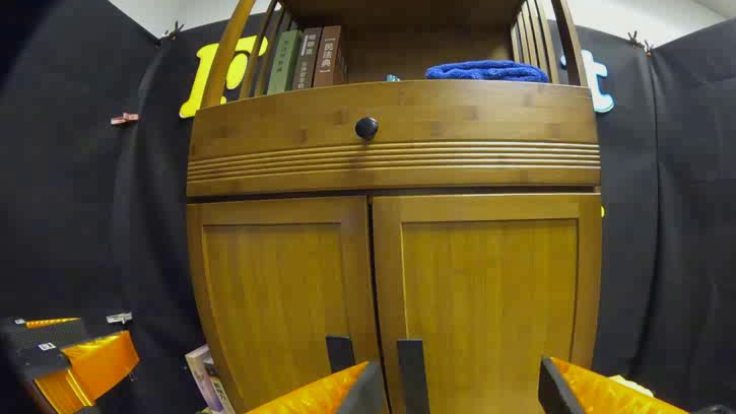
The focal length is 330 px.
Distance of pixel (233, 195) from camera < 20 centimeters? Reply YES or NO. NO
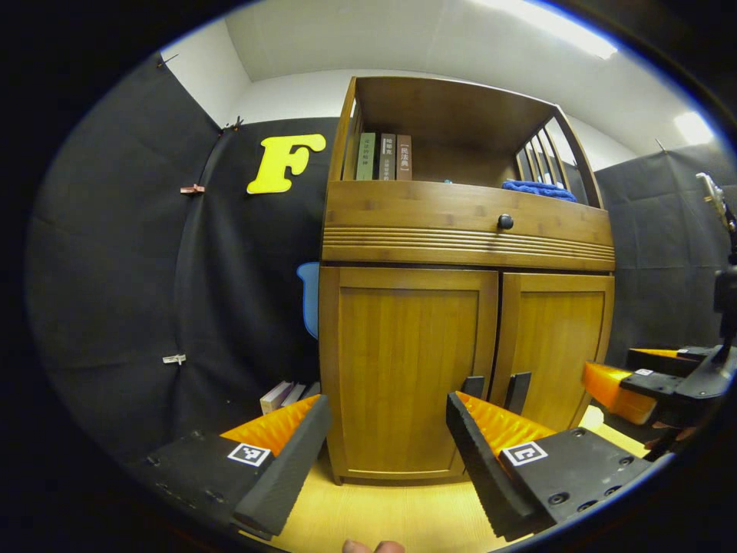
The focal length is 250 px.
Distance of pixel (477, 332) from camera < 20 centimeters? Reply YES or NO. NO
